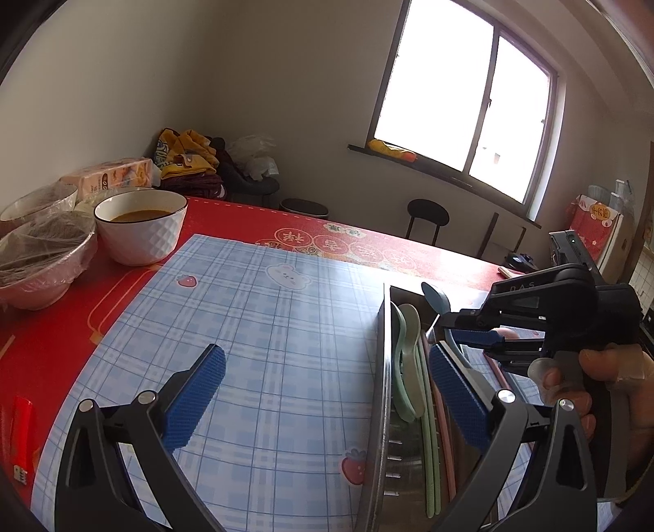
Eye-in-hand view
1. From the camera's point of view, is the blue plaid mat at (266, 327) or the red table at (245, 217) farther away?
The red table, I'd say.
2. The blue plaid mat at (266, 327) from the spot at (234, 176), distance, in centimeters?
Close to 80.9 centimeters.
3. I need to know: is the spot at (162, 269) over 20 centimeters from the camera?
yes
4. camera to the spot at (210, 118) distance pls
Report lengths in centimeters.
Somewhere near 100.0 centimeters.
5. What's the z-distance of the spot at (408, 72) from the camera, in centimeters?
Close to 104.6 centimeters.
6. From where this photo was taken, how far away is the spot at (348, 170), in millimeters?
I'd say 1197 millimeters.
